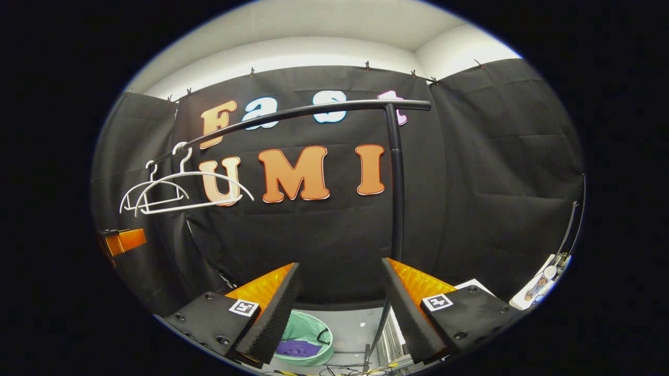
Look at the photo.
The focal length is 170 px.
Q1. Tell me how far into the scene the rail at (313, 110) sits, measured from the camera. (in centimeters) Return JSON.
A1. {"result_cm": 25.2}

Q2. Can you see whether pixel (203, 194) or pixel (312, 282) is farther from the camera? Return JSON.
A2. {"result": "pixel (312, 282)"}

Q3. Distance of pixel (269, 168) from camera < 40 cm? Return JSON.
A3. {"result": false}

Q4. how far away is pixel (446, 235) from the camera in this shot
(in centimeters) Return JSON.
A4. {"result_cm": 100.5}

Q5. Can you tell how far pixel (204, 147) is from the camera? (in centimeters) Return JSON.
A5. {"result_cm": 80.7}

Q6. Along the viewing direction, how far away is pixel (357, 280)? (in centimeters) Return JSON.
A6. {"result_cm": 104.1}

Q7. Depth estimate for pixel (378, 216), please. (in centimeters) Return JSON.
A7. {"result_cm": 99.0}

